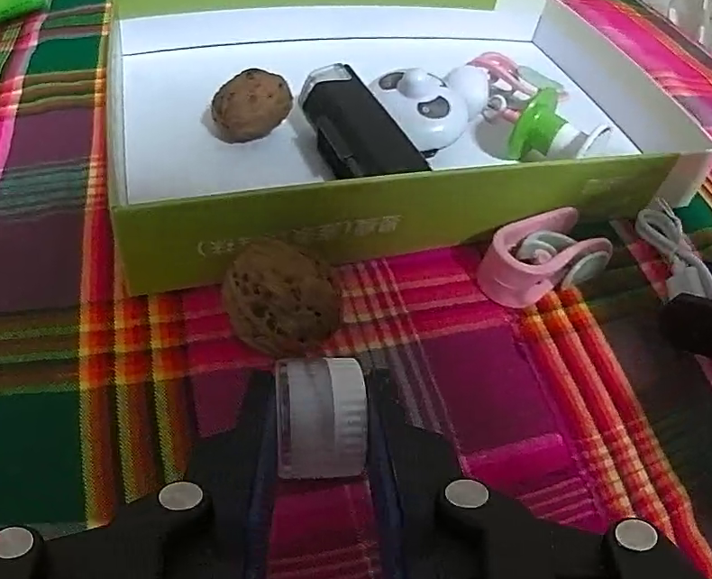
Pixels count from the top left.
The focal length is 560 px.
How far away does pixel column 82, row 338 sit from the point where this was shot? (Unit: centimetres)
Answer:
14.1 cm
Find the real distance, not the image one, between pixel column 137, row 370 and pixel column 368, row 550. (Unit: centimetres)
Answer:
7.5 cm
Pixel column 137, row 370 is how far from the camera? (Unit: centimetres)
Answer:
13.9 cm
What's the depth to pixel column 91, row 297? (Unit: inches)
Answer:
5.9 in
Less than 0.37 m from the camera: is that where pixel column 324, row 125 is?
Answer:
Yes
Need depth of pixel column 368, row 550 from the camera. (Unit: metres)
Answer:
0.121 m
